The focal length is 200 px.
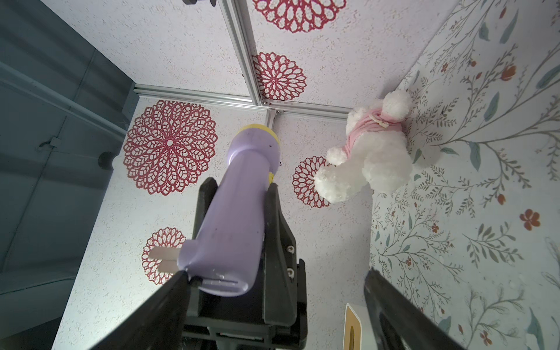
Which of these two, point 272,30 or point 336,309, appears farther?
point 336,309

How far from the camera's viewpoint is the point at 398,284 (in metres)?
0.379

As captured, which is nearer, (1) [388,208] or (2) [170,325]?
(2) [170,325]

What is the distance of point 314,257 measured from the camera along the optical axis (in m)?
0.624

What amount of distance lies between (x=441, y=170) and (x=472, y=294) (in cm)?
15.7

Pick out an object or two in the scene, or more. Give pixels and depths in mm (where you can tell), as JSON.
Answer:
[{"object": "flashlight", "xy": [236, 206], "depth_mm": 110}, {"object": "plug", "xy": [165, 256]}]

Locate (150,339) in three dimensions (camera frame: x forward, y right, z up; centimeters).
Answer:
(6.8, -4.4, -5.5)

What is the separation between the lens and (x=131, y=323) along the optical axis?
0.208 ft

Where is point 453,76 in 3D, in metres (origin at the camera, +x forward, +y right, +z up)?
(0.307, 0.276, 0.139)

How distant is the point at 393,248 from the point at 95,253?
93.6cm

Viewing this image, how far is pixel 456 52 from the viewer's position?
0.309m

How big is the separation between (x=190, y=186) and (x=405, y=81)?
28.11 inches

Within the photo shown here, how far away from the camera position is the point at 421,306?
308 mm

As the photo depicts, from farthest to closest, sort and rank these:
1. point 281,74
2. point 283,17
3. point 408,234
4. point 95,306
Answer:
point 95,306 → point 281,74 → point 283,17 → point 408,234

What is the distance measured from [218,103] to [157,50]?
23.6 cm

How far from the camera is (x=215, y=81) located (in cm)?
68.8

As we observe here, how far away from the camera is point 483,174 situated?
9.05 inches

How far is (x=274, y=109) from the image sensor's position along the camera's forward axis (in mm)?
729
